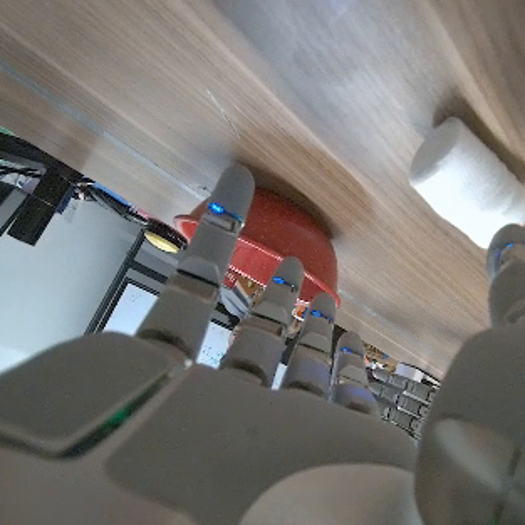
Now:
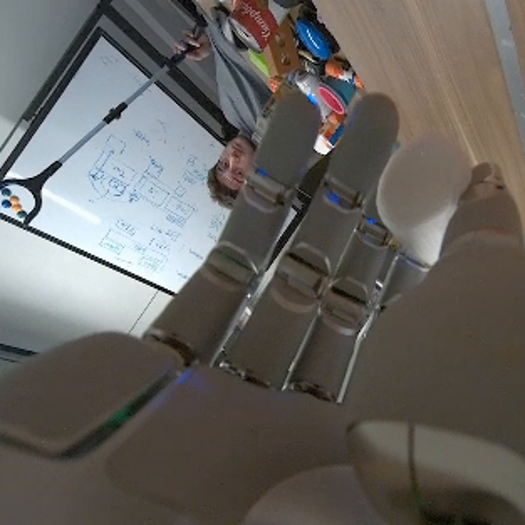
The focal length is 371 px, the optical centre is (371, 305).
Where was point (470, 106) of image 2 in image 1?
[349, 308]
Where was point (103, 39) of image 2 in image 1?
[131, 285]
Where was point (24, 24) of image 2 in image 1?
[73, 290]
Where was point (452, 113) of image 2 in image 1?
[344, 310]
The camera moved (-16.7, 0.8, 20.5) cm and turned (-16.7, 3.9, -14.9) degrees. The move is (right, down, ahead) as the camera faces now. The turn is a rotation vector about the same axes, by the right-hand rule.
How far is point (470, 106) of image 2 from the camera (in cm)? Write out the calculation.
In image 1: (349, 308)
Lens distortion: small, but non-square pixels can throw off triangulation
Estimated depth ≈ 41.2 cm
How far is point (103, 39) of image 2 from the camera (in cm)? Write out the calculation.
In image 1: (131, 285)
Lens distortion: small, but non-square pixels can throw off triangulation
Estimated depth ≈ 141.1 cm
